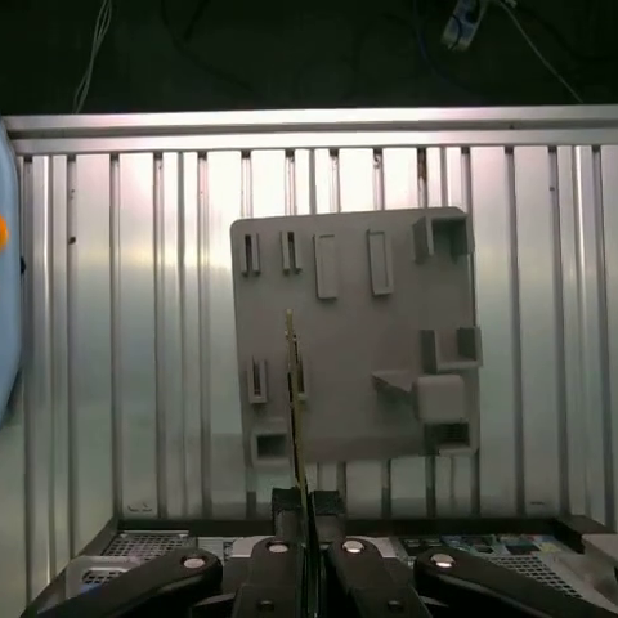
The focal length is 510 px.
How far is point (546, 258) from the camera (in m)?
0.455
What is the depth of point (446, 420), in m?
0.307
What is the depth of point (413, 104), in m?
1.280
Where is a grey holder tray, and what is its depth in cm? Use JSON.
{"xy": [375, 283], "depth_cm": 43.9}
